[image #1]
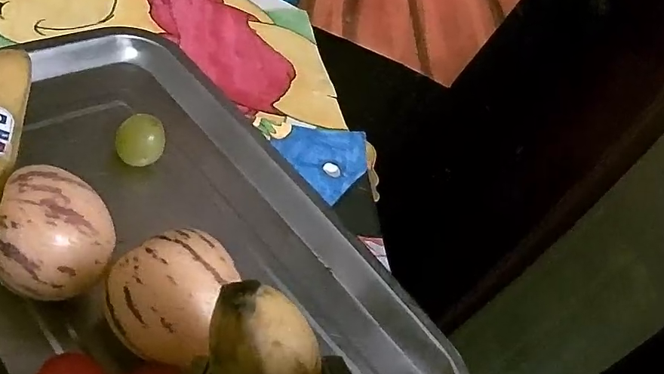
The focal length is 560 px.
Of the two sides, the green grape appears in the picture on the left.
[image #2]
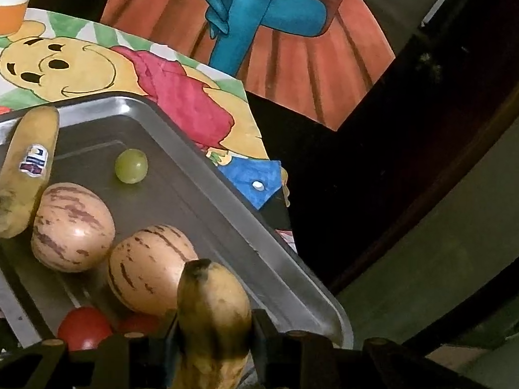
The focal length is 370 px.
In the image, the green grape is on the left.
